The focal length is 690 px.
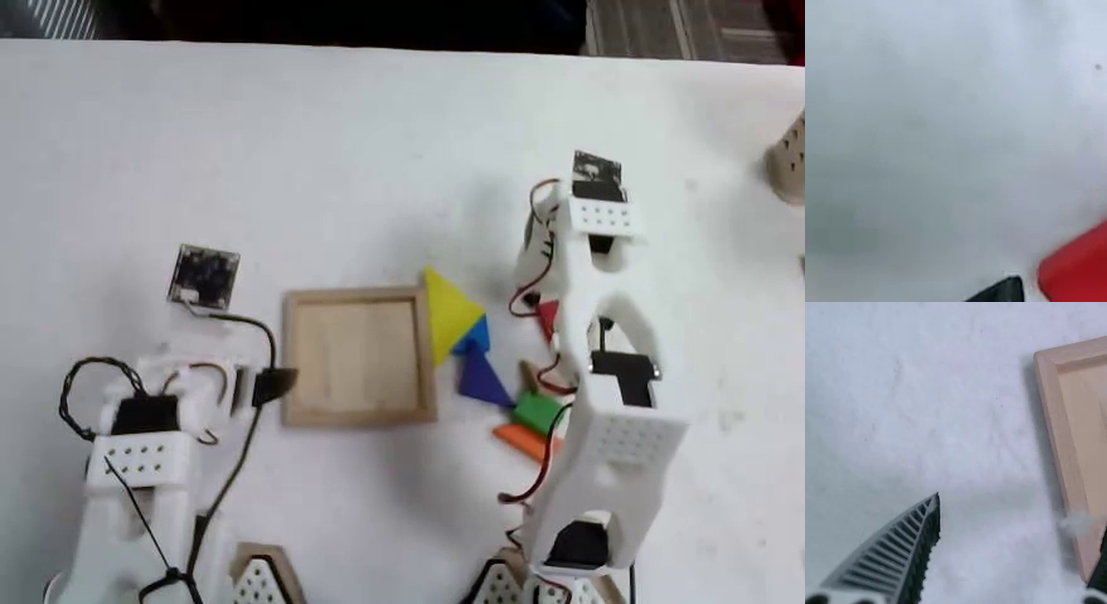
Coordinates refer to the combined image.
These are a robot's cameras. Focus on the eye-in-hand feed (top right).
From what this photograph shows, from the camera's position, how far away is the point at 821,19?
11.8 centimetres

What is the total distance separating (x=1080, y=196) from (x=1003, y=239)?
1.7 centimetres

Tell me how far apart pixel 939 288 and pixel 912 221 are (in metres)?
0.015

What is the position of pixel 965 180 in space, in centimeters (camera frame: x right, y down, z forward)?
(0.2, 0.5, 12.4)

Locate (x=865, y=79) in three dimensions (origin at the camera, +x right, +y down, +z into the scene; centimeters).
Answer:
(-1.5, -1.2, 12.0)

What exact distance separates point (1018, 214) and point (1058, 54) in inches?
1.20

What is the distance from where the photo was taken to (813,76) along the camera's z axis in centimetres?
12.2

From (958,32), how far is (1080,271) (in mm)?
44

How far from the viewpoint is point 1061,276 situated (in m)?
0.116

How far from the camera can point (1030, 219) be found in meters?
0.125

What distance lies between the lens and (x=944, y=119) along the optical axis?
4.74 inches

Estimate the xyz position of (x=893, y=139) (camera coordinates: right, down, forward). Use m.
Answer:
(-0.011, -0.002, 0.124)

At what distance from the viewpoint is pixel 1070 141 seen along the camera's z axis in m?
0.117

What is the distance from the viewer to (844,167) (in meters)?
0.128

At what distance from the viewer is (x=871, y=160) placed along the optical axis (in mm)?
126

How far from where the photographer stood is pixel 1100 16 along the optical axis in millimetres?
108
